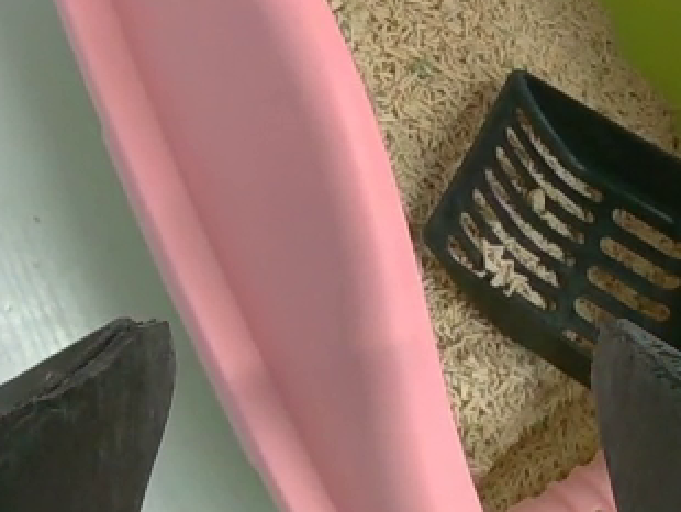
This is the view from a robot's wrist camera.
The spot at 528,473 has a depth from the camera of 333 mm.
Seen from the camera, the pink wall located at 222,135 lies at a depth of 214 mm.
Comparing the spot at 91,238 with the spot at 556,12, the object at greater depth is the spot at 556,12.
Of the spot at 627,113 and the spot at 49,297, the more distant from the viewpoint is the spot at 627,113.
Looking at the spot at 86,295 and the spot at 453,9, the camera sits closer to the spot at 86,295.
